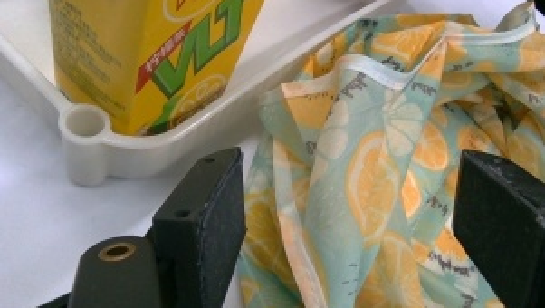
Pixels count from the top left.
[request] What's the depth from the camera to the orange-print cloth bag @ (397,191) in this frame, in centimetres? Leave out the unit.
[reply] 16.0
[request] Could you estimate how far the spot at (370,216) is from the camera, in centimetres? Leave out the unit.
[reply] 15.0
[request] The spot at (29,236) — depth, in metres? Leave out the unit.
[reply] 0.159
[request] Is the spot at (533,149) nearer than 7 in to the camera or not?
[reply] nope
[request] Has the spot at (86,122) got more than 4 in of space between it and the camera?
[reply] yep
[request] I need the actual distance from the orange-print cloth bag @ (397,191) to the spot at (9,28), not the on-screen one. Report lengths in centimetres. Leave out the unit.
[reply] 19.4
